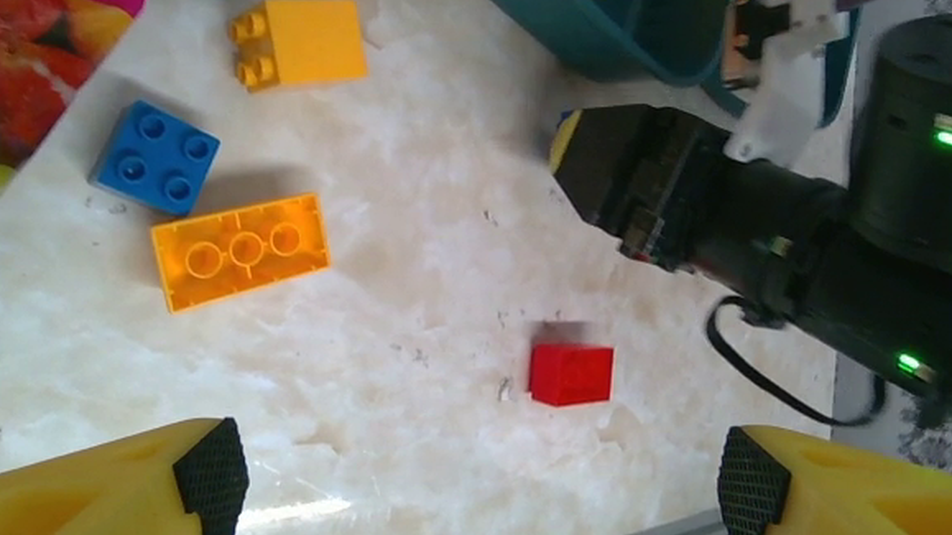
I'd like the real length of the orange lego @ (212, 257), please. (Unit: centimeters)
6.2
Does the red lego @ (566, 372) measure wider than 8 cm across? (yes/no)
No
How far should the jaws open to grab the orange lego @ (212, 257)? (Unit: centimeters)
3.0
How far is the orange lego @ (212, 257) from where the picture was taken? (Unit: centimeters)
23.6
